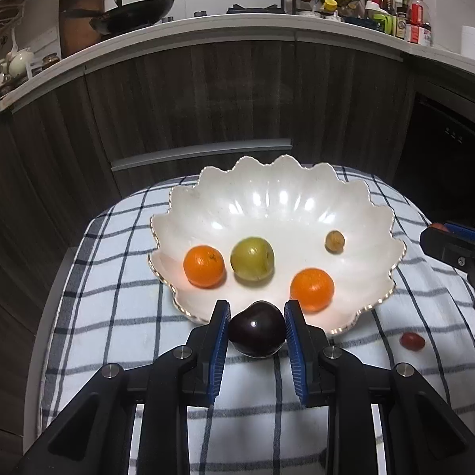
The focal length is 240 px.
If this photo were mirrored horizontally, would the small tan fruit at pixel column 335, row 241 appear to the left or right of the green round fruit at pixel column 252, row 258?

left

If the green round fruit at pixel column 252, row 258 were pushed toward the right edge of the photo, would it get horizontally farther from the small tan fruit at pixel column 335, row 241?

no

